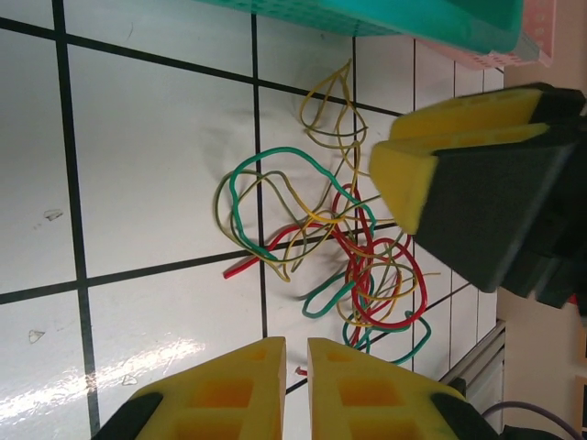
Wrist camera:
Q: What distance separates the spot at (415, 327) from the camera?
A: 37.9 centimeters
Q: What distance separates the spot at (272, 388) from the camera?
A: 6.6 centimeters
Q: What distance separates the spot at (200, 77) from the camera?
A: 18.6 centimeters
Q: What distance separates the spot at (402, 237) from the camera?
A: 34.7 centimeters
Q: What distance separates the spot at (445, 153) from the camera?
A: 12.2 centimeters
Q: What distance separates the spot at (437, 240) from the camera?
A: 13.5 centimeters
